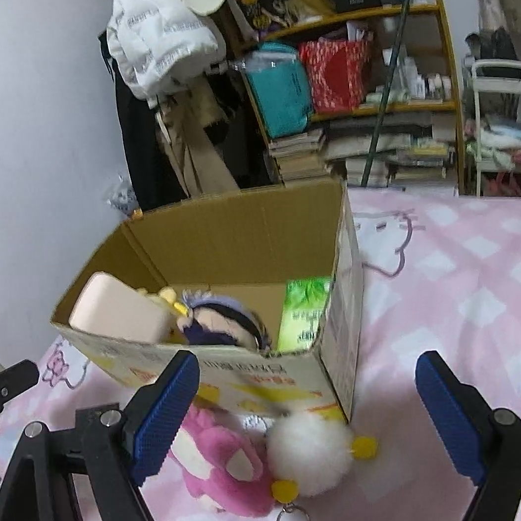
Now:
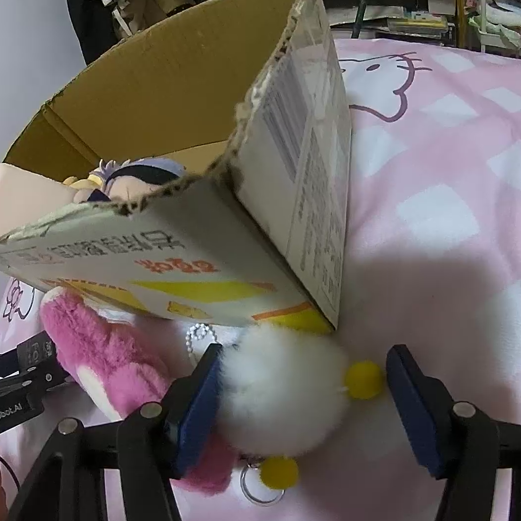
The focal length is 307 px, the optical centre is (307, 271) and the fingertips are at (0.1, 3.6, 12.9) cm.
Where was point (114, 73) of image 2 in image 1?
[191, 220]
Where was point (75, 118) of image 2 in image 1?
[150, 243]
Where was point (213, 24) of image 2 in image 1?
[273, 207]
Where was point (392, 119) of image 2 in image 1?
[393, 275]
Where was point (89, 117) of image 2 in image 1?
[162, 245]
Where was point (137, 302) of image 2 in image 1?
[216, 398]
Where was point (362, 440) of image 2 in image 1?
[364, 486]
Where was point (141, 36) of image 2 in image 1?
[217, 199]
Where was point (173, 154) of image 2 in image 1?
[229, 289]
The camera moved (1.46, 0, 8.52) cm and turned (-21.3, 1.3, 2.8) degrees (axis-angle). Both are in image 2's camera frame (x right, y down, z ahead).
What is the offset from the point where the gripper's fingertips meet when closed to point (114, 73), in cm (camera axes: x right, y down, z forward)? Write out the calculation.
In image 1: (191, 220)
Lens distortion: too large to triangulate
Depth ≈ 14.6 cm
Right of the camera ≈ -13.3 cm
Down from the camera ≈ -13.7 cm
Offset = (right, down, depth) - fingertips = (-13.3, -13.7, 14.6) - (0.1, 3.6, 12.9) = (-13.4, -17.3, 1.7) cm
Between the fingers? no
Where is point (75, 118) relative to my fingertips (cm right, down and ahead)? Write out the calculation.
In image 1: (150, 243)
Lens distortion: too large to triangulate
Depth ≈ 17.9 cm
Right of the camera ≈ -19.7 cm
Down from the camera ≈ -13.0 cm
Offset = (right, down, depth) - fingertips = (-19.7, -13.0, 17.9) - (0.1, 3.6, 12.9) = (-19.8, -16.6, 5.0) cm
Between the fingers? no
